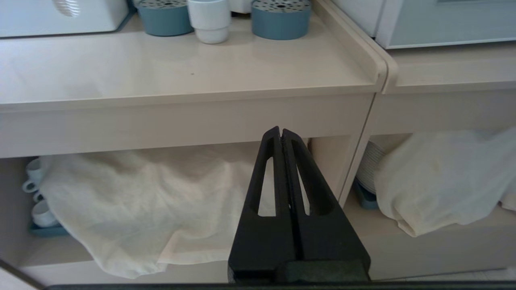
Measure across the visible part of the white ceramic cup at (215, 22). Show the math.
True size: about 7.3 cm
Edge pixels: (190, 22), (231, 22)
Size in the image = 231 - 190 = 41 px
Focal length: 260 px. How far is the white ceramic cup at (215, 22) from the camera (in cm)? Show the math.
Depth = focal length * true size / size in the image = 260 * 7.3 / 41 = 46.3 cm
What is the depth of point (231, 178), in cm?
64.5
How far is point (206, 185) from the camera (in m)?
0.649
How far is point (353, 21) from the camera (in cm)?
52.6
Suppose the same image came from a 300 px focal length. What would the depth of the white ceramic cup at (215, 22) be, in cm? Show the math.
Depth = focal length * true size / size in the image = 300 * 7.3 / 41 = 53.4 cm
